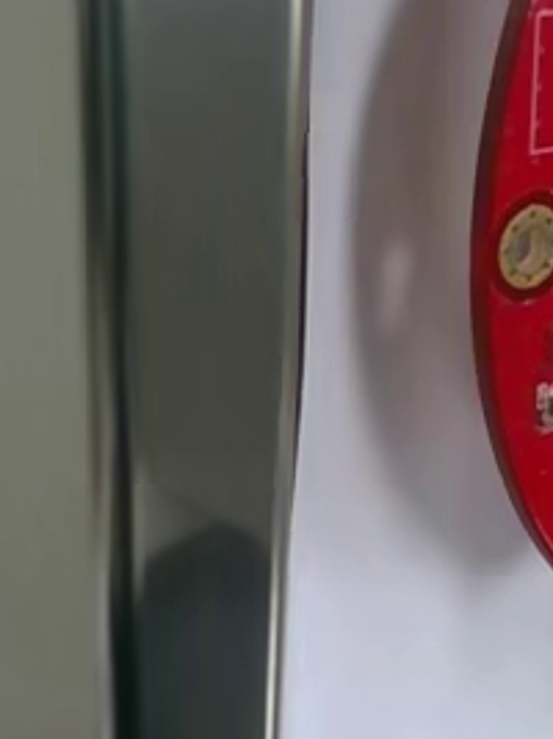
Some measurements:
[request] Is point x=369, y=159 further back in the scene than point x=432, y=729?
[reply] No
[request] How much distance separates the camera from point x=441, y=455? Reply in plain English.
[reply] Roughly 12.0 cm from the viewpoint.
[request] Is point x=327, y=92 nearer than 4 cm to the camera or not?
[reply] No
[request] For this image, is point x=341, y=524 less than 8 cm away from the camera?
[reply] No
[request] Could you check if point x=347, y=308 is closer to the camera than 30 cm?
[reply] Yes
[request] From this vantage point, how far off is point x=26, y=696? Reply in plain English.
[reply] It's roughly 11.3 cm from the lens.
